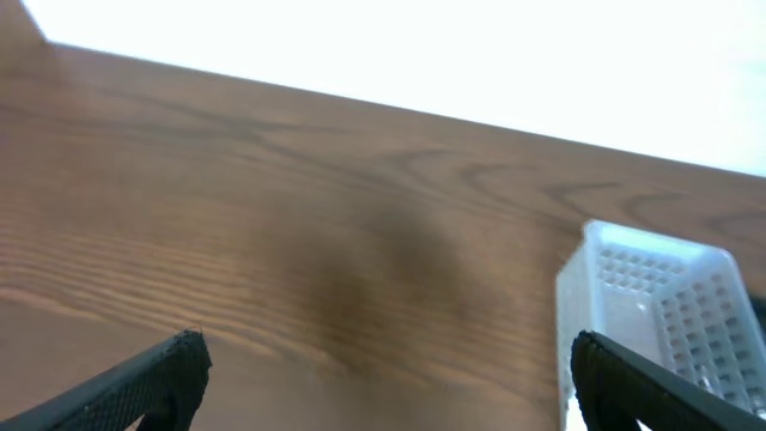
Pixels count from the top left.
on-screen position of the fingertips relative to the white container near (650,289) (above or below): below
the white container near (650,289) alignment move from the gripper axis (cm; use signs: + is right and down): [+26.6, +16.4]
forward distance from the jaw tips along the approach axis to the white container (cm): 24.6
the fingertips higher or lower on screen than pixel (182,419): higher
